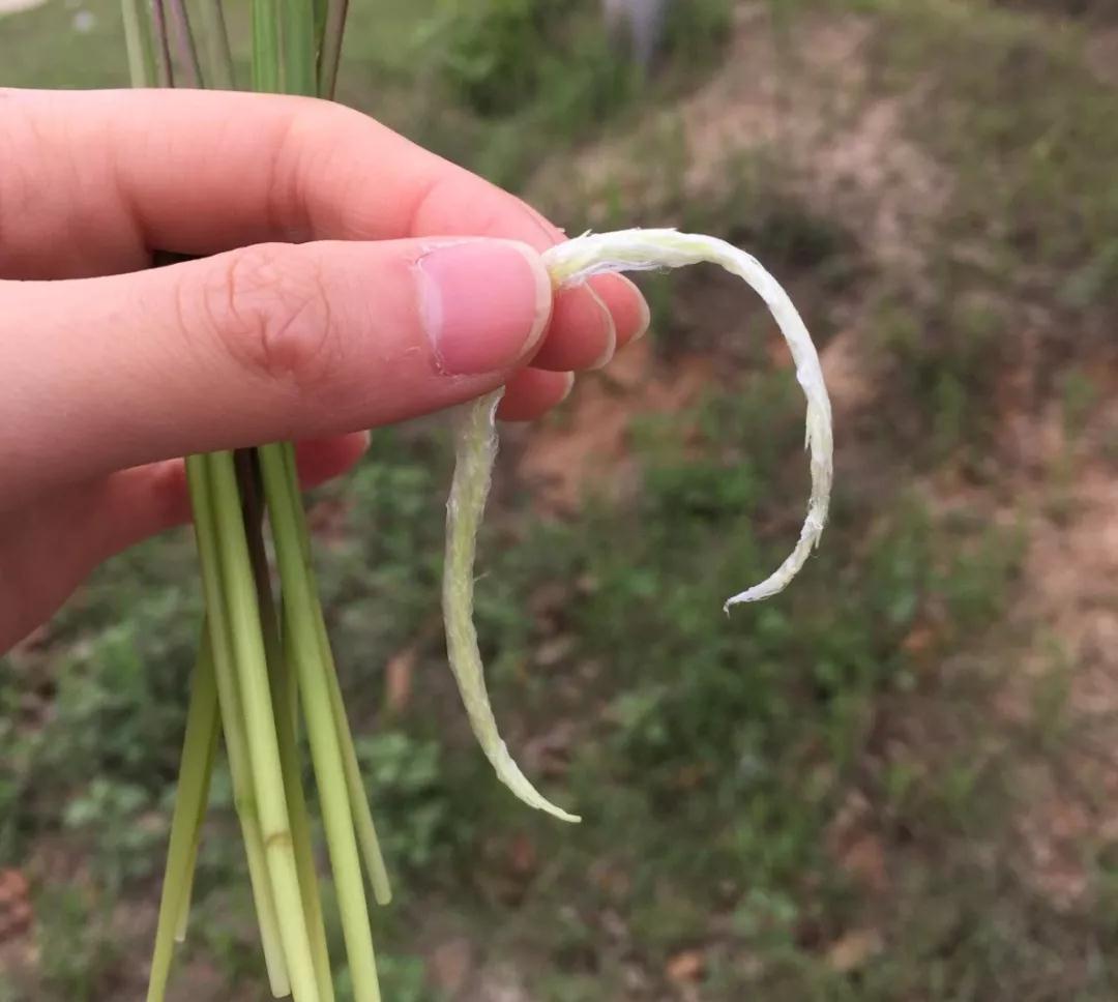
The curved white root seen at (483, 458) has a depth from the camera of 16 cm.
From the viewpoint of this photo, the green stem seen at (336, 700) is 17 cm away.
